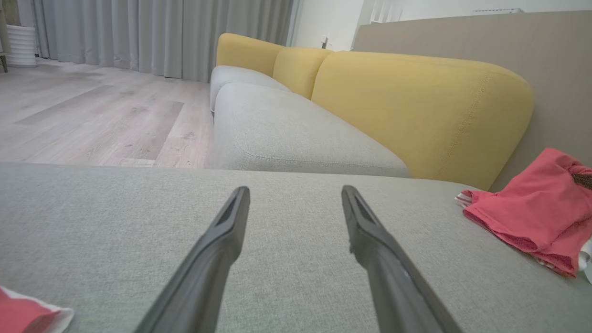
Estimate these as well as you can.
Is the distance from the camera to the yellow backrest at 417,112 smaller than the distance from the camera to the surface at 173,23?
Yes.

How far off is the surface at 69,211 from the yellow backrest at 417,112? Report lengths in mm. Number only.
860

Can you measure the surface at 162,90 to the surface at 442,150? Report lengths in mm. Number only.
2470

Could you check if the surface at 442,150 is closer to the camera than 1600 mm?
Yes.

Quick one: depth of the surface at 162,90? Report lengths in mm. Number only.
2284

